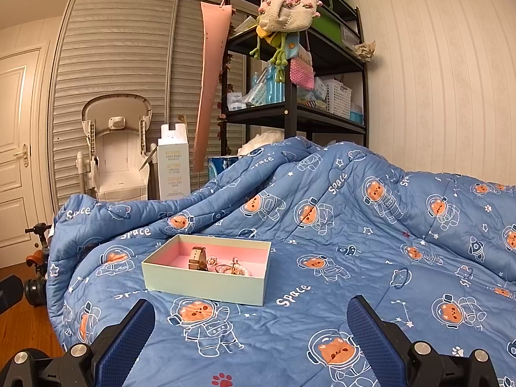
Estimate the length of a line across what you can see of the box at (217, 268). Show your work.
Physical size ≈ 22.3 cm
Endpoints: (143, 260), (267, 274)
Apparent size = √((267 − 143)² + (274 − 260)²) = 125 px
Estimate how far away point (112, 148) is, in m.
1.34
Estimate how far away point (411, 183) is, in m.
0.57
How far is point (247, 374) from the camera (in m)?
0.22
